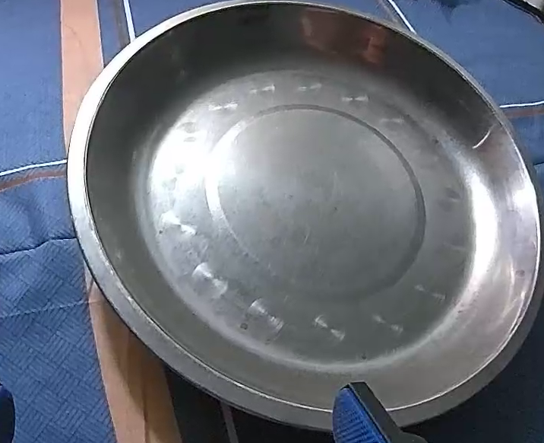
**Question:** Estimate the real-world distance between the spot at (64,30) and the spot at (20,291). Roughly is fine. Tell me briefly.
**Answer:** The real-world distance between the spot at (64,30) and the spot at (20,291) is approximately 18 cm.

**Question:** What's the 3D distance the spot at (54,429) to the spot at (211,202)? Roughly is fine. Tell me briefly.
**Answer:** Measured point to point, the spot at (54,429) and the spot at (211,202) are 12 cm apart.

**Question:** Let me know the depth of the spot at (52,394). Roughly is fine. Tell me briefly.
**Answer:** From the lens, the spot at (52,394) is about 16 cm away.

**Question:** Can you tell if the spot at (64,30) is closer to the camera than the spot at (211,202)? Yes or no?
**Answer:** No.

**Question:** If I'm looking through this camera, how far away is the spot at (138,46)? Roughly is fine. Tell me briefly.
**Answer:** The camera is separated from the spot at (138,46) by 22 cm.

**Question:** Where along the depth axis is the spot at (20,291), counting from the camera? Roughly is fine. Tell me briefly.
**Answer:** From the viewpoint of this photo, the spot at (20,291) is 18 cm away.

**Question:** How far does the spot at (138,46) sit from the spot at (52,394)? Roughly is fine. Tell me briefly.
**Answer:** As the crow flies, the spot at (52,394) to the spot at (138,46) is 17 cm.

